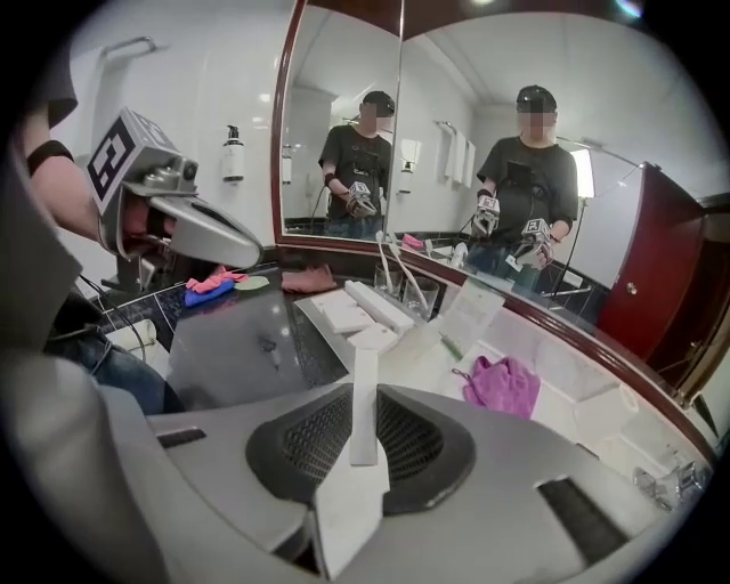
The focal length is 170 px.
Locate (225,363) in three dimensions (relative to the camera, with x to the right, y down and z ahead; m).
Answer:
(-0.259, 0.124, 0.251)

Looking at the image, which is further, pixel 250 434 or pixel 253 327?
pixel 253 327

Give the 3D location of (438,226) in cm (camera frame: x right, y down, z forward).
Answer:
(57.3, -55.1, 125.4)

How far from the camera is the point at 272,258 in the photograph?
0.592 metres

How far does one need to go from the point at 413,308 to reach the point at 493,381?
0.787 ft

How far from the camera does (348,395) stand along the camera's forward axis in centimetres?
10.1

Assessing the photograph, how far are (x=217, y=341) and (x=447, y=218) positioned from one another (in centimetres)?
159.4

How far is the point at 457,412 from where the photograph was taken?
0.199ft

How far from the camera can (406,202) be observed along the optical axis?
92.2cm

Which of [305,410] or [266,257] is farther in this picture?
[266,257]

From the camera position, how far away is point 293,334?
1.119ft

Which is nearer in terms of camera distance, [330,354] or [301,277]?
[330,354]

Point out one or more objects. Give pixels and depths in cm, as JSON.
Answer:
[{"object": "thin packet", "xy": [363, 399], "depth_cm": 10.8}]

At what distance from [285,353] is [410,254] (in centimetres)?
38.3

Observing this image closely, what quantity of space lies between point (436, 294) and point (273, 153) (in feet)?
2.141

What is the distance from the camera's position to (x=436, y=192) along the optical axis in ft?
3.461

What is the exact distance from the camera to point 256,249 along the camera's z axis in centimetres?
13.1

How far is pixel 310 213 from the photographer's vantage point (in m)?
1.464
